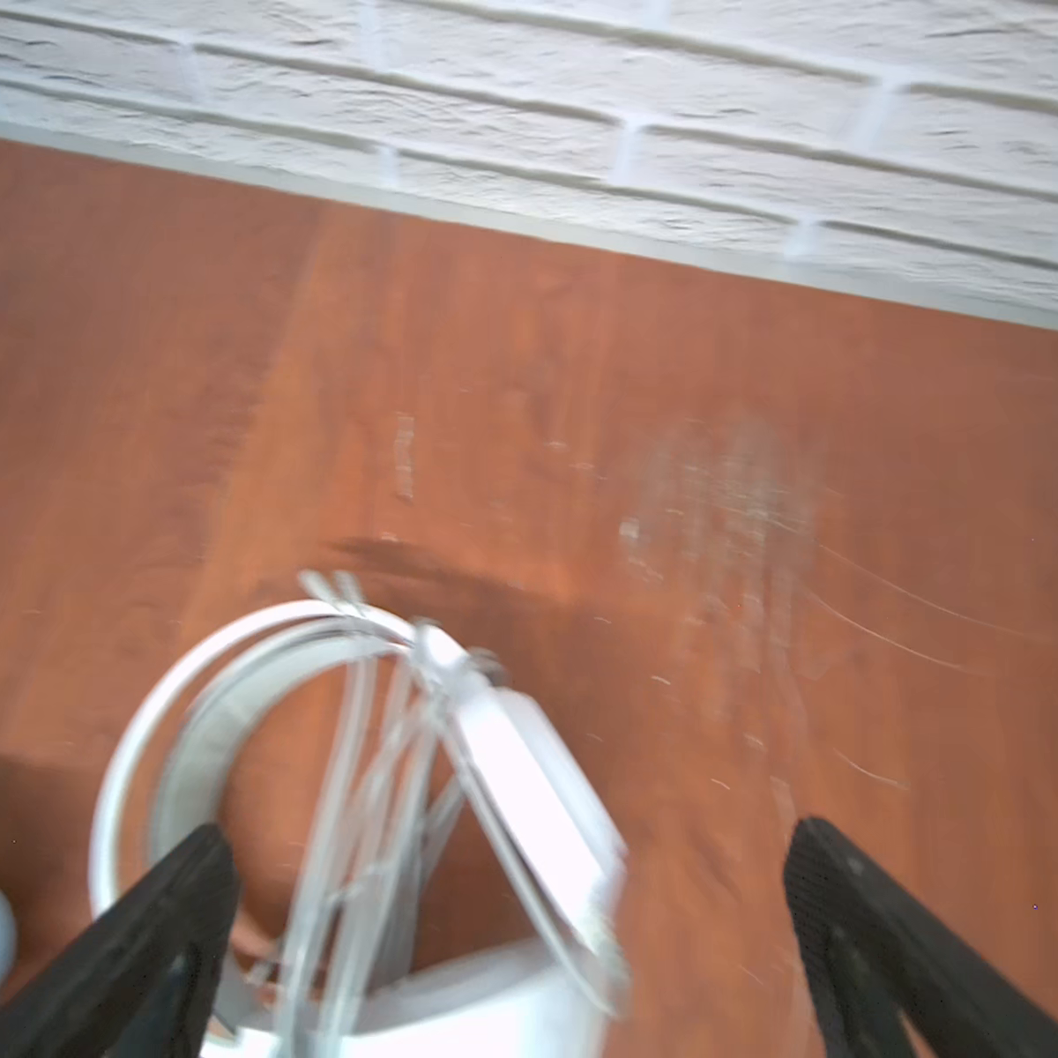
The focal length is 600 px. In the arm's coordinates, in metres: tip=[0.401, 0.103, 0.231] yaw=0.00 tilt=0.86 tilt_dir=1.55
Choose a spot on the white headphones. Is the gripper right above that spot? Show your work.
White headphones: at (523, 787)
Where the gripper would land: (493, 814)
Offset right in the image ≈ 0.011 m
Offset up in the image ≈ 0.009 m
Image right, in the arm's axes = (cos(yaw), sin(yaw)) = (cos(0.00), sin(0.00)) = (1.000, 0.000)
Image up, in the arm's axes = (-sin(yaw), cos(yaw)) = (0.000, 1.000)
Move = offset right × image right + offset up × image up = 0.011 × (1.000, 0.000) + 0.009 × (0.000, 1.000) = (0.011, 0.009) m
Goal = tip + move = (0.401, 0.103) + (0.011, 0.009) = (0.412, 0.112) m
Length of the move = √(0.011² + 0.009²) = 0.014 m
Lined up (within 0.02 m)? 0.014 < 0.02, so yes
